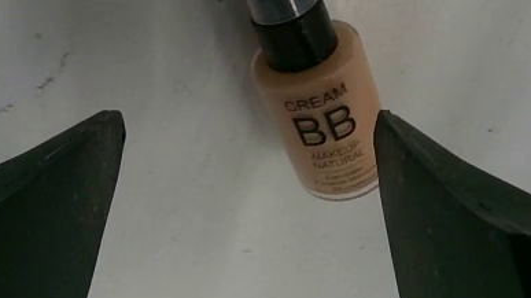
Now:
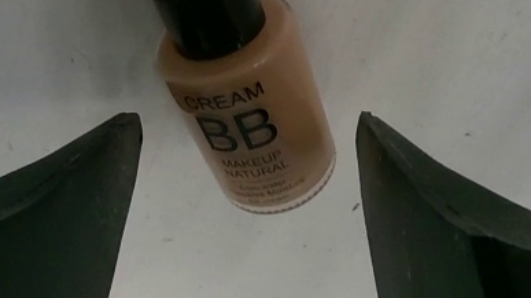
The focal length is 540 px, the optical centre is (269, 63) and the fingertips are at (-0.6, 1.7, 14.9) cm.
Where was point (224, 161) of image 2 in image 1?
[314, 154]
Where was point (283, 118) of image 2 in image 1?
[358, 114]
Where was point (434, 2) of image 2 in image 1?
[454, 18]
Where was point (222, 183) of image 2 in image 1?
[309, 176]
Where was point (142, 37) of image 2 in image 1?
[229, 66]
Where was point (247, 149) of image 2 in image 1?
[334, 140]
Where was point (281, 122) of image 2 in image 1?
[358, 117]
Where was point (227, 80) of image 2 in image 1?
[316, 85]
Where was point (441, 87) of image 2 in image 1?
[465, 89]
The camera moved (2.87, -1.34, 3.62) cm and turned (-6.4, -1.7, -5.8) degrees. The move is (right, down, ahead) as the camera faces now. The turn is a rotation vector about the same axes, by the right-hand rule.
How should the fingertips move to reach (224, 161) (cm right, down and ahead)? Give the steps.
In image 1: (314, 154)
Lens distortion: small
Corrected for the turn = (314, 154) rotated by (6.4, 1.7, 5.8) degrees = (323, 98)
Parallax in x = 323 - 224 = 99 px
Pixels from centre = 323 - 269 = 54 px
Depth = (focal length × move right - pixels from centre × move ahead) / parallax = (540 × 2.87 - 54 × 3.62) / 99 = (1549.8 - 195.48) / 99 = 1354.32 / 99 = 13.7 cm
Right of the camera = (x - centre x) × depth / focal length = (224 - 269) × 13.7 / 540 = -1.1 cm
Down from the camera = (y - centre y) × depth / focal length = (161 - 63) × 13.7 / 540 = 2.5 cm
From the fingertips = (right, down, depth) - fingertips = (-1.1, 2.5, 13.7) - (-0.6, 1.7, 14.9) = (-0.5, 0.8, -1.2) cm
Between the fingers? yes
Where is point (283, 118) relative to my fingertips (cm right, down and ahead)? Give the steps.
In image 1: (358, 114)
Lens distortion: small
Corrected for the turn = (358, 114) rotated by (6.4, 1.7, 5.8) degrees = (371, 63)
Parallax in x = 371 - 283 = 88 px
Pixels from centre = 371 - 269 = 102 px
Depth = (focal length × move right - pixels from centre × move ahead) / parallax = (540 × 2.87 - 102 × 3.62) / 88 = (1549.8 - 369.24) / 88 = 1180.56 / 88 = 13.4 cm
Right of the camera = (x - centre x) × depth / focal length = (283 - 269) × 13.4 / 540 = 0.3 cm
Down from the camera = (y - centre y) × depth / focal length = (118 - 63) × 13.4 / 540 = 1.4 cm
From the fingertips = (right, down, depth) - fingertips = (0.3, 1.4, 13.4) - (-0.6, 1.7, 14.9) = (0.9, -0.3, -1.5) cm
Between the fingers? maybe
